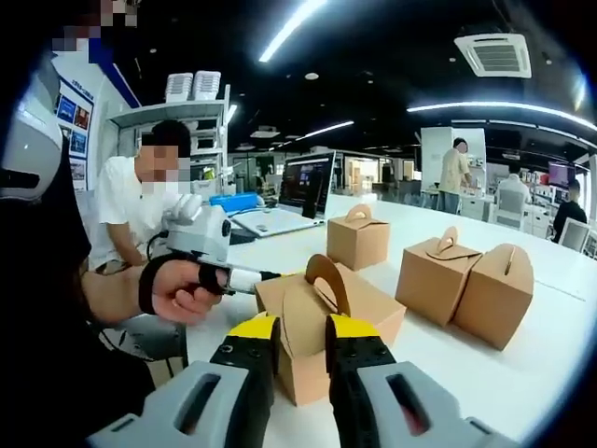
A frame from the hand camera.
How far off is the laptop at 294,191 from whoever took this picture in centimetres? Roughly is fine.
Somewhere near 83 centimetres.
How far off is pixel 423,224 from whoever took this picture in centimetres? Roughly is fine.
Somewhere near 66 centimetres.
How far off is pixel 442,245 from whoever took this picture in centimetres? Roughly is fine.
Somewhere near 21 centimetres.
